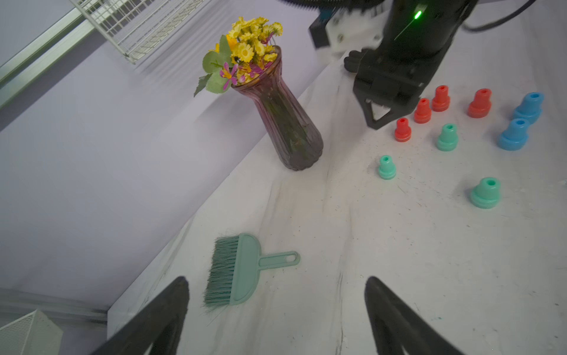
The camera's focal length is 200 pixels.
Where does the brush seen at (239, 270) sit, left or right, with respect to the gripper?
left
How far forward must the end effector still travel before its fingertips come level with the brush seen at (239, 270) in inches? Digits only.
7.7
